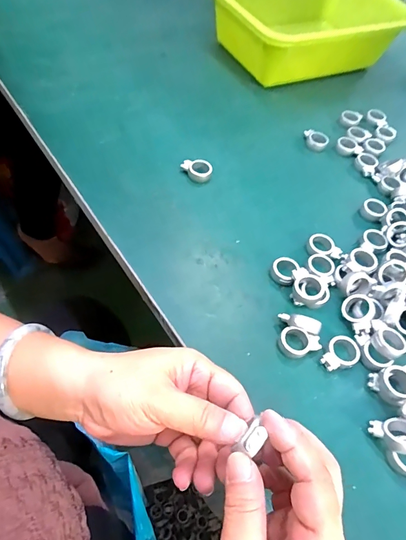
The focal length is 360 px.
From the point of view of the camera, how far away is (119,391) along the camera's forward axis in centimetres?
20.8

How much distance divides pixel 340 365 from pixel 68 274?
40.24 inches

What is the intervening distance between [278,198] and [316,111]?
0.196 m

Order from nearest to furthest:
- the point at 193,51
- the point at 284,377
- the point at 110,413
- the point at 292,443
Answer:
the point at 292,443, the point at 110,413, the point at 284,377, the point at 193,51

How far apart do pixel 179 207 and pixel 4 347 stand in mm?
211

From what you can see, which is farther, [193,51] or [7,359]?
[193,51]

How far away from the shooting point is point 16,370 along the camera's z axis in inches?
9.19

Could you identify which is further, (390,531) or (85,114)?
(85,114)

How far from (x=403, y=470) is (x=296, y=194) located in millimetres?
283

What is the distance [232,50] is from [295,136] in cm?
19.1

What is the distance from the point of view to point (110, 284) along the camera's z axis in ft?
3.919

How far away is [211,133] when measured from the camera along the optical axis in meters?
0.463

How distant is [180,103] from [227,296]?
297 millimetres

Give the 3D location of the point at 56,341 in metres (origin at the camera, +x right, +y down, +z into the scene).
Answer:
(-0.102, 0.050, 0.247)

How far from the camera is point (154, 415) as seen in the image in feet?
0.665

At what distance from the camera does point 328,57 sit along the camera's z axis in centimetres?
52.9

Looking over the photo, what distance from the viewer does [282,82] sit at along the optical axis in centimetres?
53.5

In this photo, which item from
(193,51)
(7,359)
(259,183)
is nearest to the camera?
(7,359)

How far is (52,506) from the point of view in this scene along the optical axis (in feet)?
0.643

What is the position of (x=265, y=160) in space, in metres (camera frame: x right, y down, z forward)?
(0.073, -0.128, 0.444)

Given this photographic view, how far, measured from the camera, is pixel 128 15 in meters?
0.611

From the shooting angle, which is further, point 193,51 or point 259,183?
point 193,51

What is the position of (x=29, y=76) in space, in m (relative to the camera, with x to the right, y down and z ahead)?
(-0.214, -0.236, 0.454)
